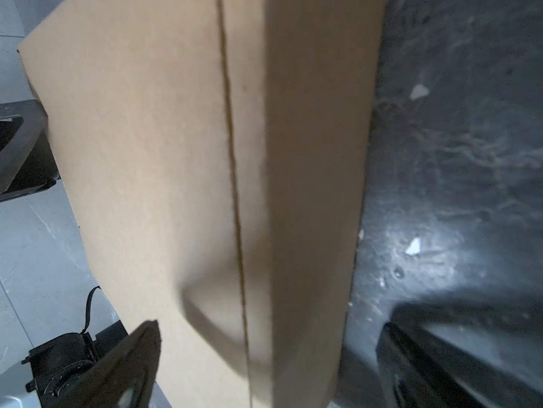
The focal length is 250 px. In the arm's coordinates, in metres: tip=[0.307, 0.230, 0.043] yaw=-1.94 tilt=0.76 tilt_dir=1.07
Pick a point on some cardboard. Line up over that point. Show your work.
Cardboard: at (200, 74)
Where the gripper would land: (273, 333)
Gap right in the image ≈ 0.000 m
Gap up in the image ≈ 0.084 m
Image right, in the arm's axes = (cos(yaw), sin(yaw)) = (cos(-1.94), sin(-1.94)) = (-0.361, -0.933)
Image up, in the arm's axes = (-sin(yaw), cos(yaw)) = (0.933, -0.361)
Move = gap right × image right + gap up × image up = 0.000 × (-0.361, -0.933) + 0.084 × (0.933, -0.361) = (0.078, -0.030) m
Goal = tip + move = (0.307, 0.230) + (0.078, -0.030) = (0.385, 0.200) m
Length of the move = √(0.078² + (-0.030)²) = 0.084 m
Already lined up (within 0.02 m)? 0.084 ≥ 0.02, so no
